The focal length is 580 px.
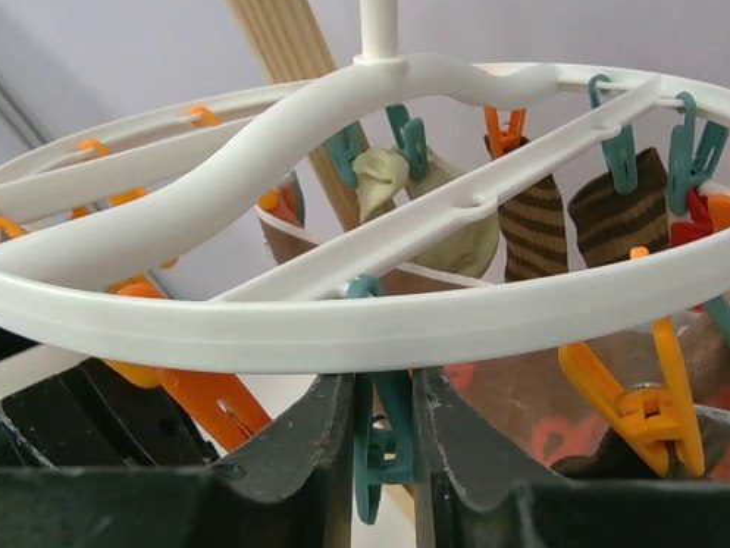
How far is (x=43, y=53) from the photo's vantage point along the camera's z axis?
77.3 cm

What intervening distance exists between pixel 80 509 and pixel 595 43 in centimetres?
51.9

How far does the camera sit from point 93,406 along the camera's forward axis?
0.219 meters

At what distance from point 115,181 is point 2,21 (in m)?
0.716

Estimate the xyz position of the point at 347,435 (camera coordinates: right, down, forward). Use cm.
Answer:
(-0.3, 2.7, 10.3)

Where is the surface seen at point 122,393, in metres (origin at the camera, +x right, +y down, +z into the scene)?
(-0.088, 0.042, 0.224)

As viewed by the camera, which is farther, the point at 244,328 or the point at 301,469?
the point at 244,328

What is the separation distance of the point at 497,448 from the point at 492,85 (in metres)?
0.200

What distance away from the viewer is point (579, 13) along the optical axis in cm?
46.2

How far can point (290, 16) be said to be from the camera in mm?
389

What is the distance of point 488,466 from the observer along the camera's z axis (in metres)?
0.082

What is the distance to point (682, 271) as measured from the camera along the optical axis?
13.0 cm

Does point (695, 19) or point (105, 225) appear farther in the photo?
point (695, 19)

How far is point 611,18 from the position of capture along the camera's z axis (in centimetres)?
45.3

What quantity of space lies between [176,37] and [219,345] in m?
0.618

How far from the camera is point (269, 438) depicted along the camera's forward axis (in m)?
0.096

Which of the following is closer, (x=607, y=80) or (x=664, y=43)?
(x=607, y=80)

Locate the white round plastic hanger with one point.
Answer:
[375,329]
